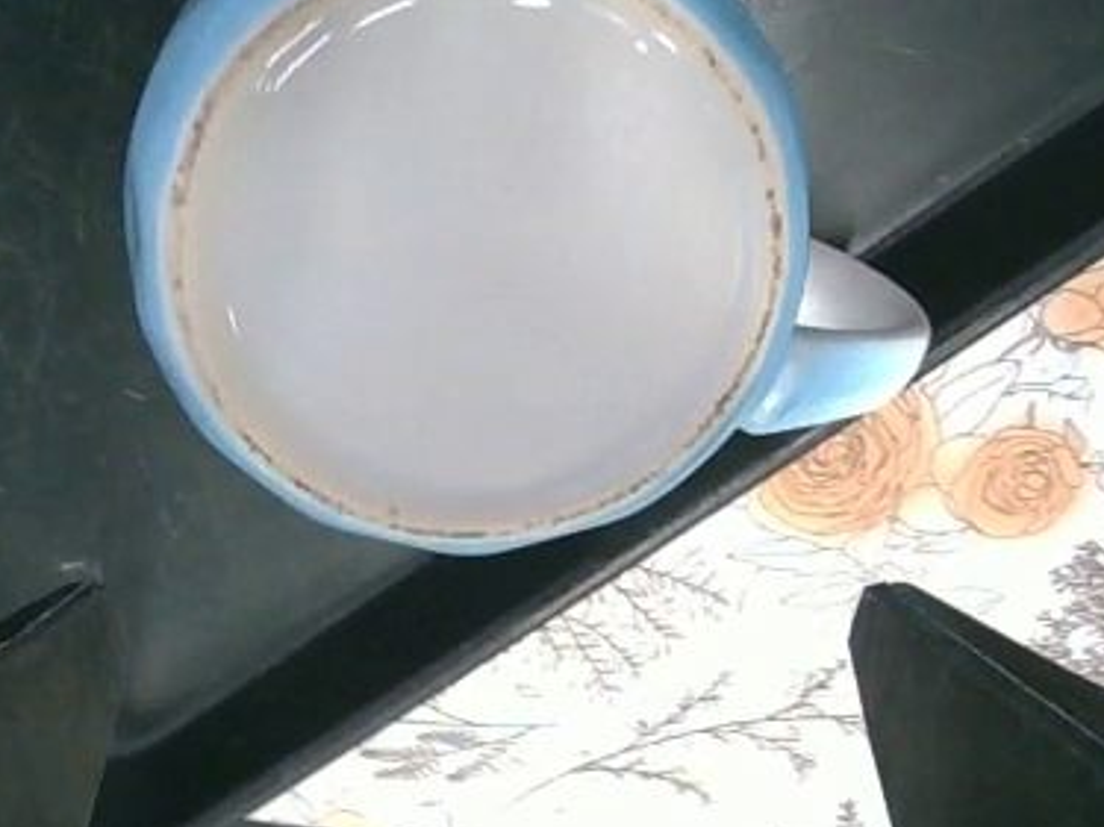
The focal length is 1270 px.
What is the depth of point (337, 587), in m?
0.263
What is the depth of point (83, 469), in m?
0.247
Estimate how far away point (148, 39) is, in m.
0.215
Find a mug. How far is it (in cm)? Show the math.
Position in the image: (493, 289)
Edges: (170, 388), (769, 48)
Apparent size = √((769 − 170)² + (388 − 48)²) = 689 px
Physical size ≈ 7.9 cm
Depth = focal length × physical size / apparent size = 1270 × 7.9 / 689 = 14.6 cm
